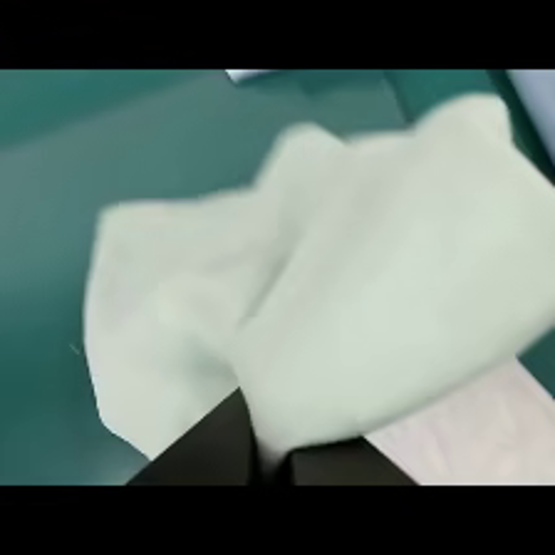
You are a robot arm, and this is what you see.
pixel (387, 469) range from camera: 0.107 m
pixel (164, 467) range from camera: 0.110 m
pixel (174, 459) range from camera: 0.113 m
pixel (234, 442) range from camera: 0.123 m
pixel (73, 167) range from camera: 0.535 m
pixel (301, 462) range from camera: 0.118 m
pixel (199, 449) camera range: 0.118 m
